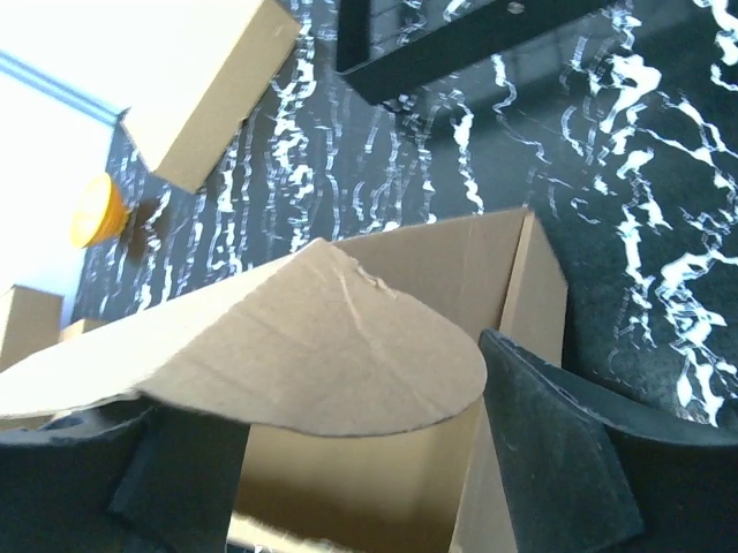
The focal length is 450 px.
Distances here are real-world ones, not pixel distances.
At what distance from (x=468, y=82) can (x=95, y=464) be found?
397 millimetres

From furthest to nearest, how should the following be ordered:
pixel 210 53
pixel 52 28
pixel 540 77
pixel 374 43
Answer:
pixel 52 28 > pixel 210 53 > pixel 374 43 > pixel 540 77

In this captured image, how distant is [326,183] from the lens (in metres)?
0.458

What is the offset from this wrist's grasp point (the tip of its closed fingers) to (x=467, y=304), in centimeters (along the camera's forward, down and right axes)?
(8.5, -0.7, 5.0)

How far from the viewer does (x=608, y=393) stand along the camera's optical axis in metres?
0.091

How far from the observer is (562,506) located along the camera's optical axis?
8.5cm

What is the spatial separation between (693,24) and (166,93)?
0.582 meters

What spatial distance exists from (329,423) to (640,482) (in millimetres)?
52

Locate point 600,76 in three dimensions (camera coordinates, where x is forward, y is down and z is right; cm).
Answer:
(31.7, -14.5, 16.1)

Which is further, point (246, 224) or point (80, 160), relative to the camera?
point (80, 160)

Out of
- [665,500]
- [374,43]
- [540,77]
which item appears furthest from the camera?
[374,43]

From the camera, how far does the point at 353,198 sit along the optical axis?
0.429 metres

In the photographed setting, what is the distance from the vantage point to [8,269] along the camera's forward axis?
0.729 meters

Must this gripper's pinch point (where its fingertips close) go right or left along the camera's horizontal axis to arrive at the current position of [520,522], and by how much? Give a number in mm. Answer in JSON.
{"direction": "right", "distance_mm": 38}

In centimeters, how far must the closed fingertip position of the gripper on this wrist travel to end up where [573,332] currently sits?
18.6

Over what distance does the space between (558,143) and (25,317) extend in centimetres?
65.6

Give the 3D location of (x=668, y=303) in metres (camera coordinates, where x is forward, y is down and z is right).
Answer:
(0.257, 0.013, 0.169)

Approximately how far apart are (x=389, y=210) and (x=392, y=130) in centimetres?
8.2

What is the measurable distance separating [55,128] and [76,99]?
73mm

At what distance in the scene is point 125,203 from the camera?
74.0 cm

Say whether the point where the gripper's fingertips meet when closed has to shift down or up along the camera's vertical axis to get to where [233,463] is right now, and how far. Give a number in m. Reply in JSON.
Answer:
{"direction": "down", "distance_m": 0.030}

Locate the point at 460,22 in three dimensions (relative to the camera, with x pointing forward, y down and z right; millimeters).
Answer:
(319, -185, 62)

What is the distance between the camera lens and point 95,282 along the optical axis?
0.729 metres

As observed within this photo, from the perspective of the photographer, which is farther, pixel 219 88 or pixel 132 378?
pixel 219 88

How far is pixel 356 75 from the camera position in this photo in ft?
1.228

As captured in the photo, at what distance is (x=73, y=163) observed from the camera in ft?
2.729

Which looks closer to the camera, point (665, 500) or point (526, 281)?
point (665, 500)
